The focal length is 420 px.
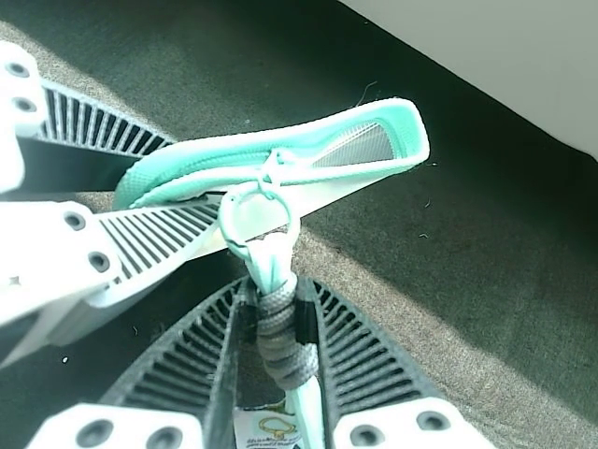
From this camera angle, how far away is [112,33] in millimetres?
412

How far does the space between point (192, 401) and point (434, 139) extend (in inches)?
14.79

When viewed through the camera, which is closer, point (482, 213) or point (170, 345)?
point (170, 345)

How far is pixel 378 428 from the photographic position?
76 millimetres

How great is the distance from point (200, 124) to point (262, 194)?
0.252m

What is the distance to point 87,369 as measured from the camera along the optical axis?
0.289 m

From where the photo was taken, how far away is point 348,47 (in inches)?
17.68

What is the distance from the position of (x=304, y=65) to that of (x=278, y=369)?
356 millimetres

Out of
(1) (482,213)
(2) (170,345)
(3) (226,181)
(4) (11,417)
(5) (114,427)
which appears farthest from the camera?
(1) (482,213)

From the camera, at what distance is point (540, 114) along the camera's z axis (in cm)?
41.5

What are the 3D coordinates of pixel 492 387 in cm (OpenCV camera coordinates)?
(14.0, 12.5, 32.5)

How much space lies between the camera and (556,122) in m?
0.413

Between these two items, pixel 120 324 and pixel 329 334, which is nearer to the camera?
pixel 329 334

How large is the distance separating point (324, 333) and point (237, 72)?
36.2 cm

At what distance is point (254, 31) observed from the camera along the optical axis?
43.9 cm

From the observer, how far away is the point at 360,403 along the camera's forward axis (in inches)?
3.35

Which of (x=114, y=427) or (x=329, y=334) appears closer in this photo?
(x=114, y=427)

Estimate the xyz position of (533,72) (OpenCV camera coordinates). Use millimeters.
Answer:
(205, -140, 390)

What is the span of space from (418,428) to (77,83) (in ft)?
1.369

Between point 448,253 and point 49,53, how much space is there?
40.7 cm

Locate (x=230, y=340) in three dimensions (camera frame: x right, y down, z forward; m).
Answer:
(-0.021, 0.030, 0.108)

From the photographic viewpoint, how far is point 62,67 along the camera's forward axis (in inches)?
15.25

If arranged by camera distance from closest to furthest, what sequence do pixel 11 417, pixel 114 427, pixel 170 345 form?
pixel 114 427, pixel 170 345, pixel 11 417
